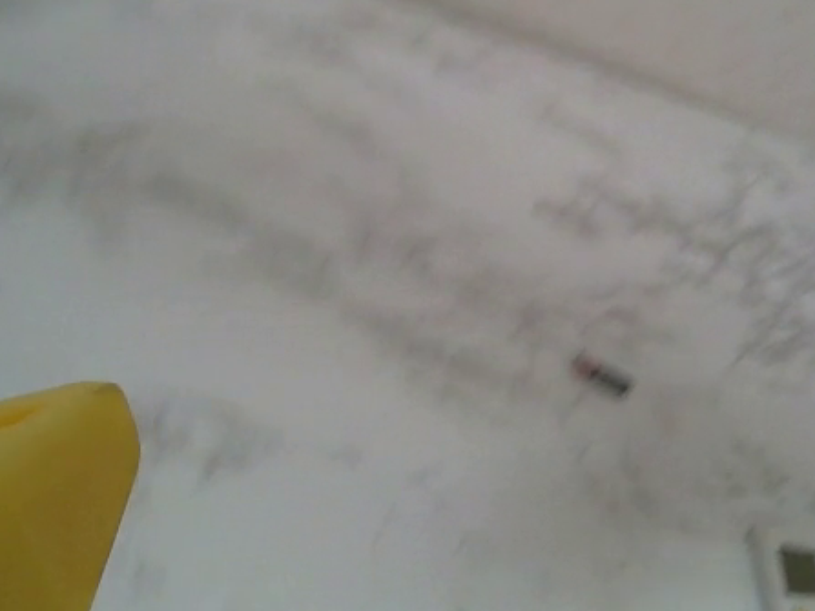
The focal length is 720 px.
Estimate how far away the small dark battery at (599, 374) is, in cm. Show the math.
Actual size: about 4.4 cm
Opposite edges: (571, 360), (630, 389)
Size in pixels = sqrt((630 - 571)^2 + (389 - 360)^2) = 66 px
Distance from the camera = focal length * actual size / size in pixels = 720 * 4.4 / 66 = 48.0 cm
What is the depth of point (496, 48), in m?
0.592
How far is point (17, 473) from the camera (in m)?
0.073
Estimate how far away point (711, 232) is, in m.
0.614
